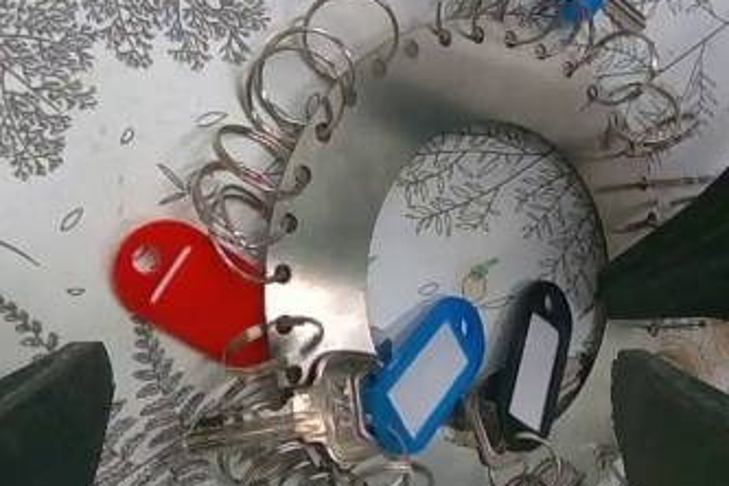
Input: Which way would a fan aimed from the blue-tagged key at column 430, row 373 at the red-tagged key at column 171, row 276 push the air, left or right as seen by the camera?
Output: left
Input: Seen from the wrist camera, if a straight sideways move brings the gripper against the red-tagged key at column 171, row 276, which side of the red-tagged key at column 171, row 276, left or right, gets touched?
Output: right
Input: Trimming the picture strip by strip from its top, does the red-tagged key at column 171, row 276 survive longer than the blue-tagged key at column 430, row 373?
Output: no
